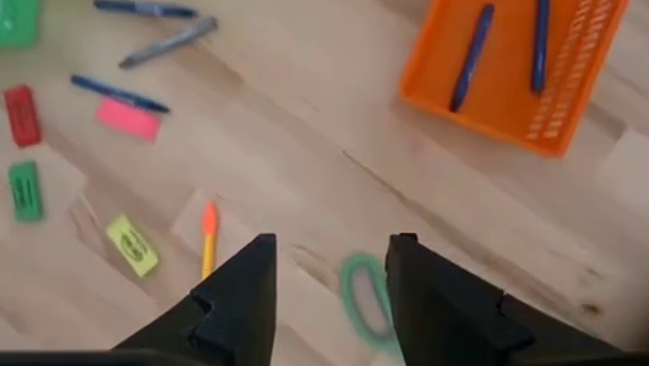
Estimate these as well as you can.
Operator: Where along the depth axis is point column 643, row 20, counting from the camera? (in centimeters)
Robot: About 36.2 cm from the camera.
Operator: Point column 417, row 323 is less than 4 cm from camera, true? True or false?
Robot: False.
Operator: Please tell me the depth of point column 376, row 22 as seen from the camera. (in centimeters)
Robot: The camera is 36.9 cm from point column 376, row 22.
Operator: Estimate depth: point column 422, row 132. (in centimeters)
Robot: Its depth is about 36.5 cm.
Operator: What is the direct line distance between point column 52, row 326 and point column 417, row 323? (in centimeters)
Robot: It's about 38.4 cm.
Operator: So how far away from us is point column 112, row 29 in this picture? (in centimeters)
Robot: It's about 37.6 cm away.
